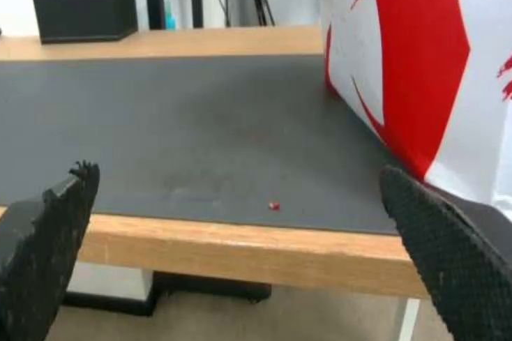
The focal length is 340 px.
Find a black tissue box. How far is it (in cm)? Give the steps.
Pixel: (74, 12)
Opposite edges: (37, 16), (135, 8)
Span in the image = sqrt((135 - 37)^2 + (16 - 8)^2) = 98 px
Physical span: about 22.6 cm
Distance from the camera = focal length * physical span / span in the image = 340 * 22.6 / 98 = 78.4 cm
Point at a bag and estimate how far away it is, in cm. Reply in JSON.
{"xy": [434, 15], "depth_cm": 19.6}
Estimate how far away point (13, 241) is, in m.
0.08
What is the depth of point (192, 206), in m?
0.27
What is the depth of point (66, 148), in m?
0.36
